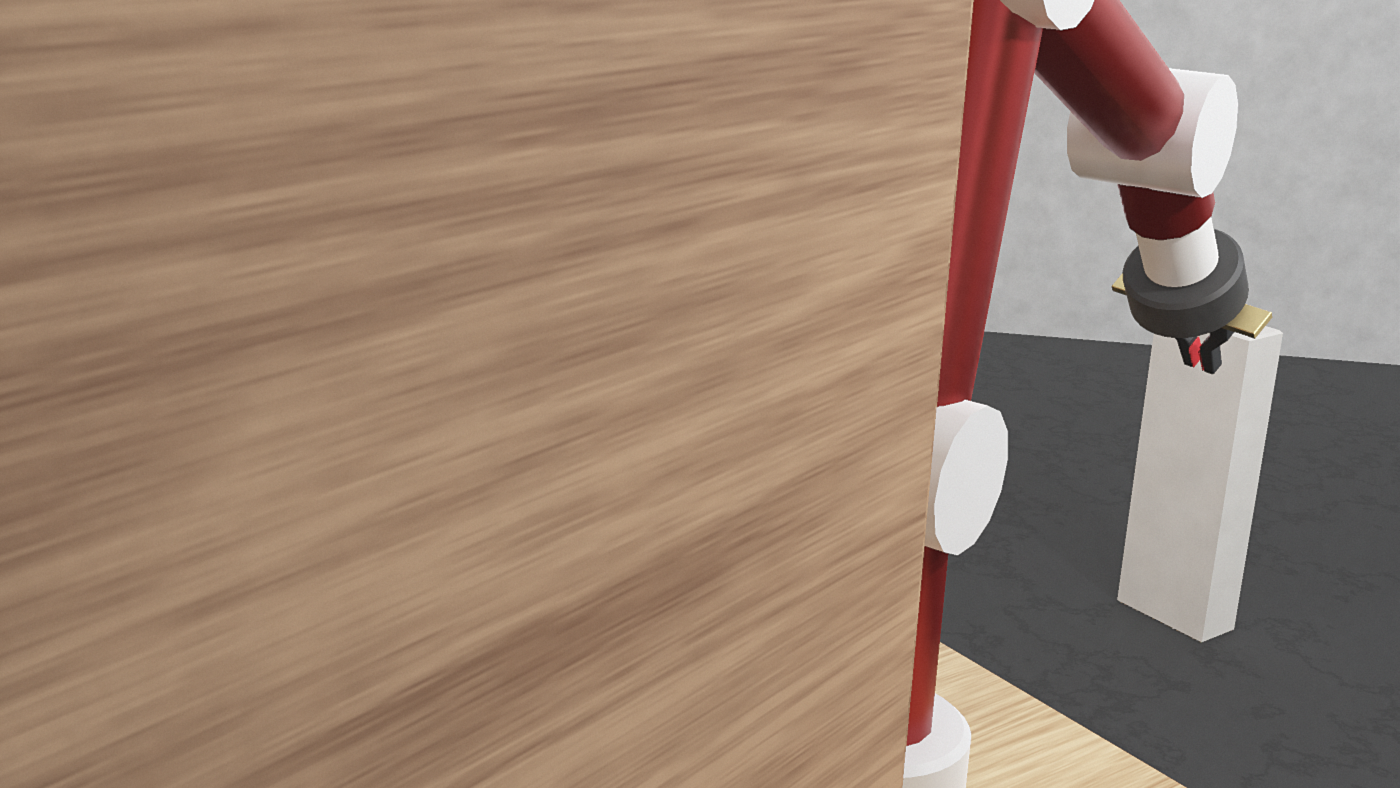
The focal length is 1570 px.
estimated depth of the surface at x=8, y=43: 28.6 cm
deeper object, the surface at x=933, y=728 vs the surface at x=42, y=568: the surface at x=933, y=728
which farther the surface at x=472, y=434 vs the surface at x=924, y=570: the surface at x=924, y=570
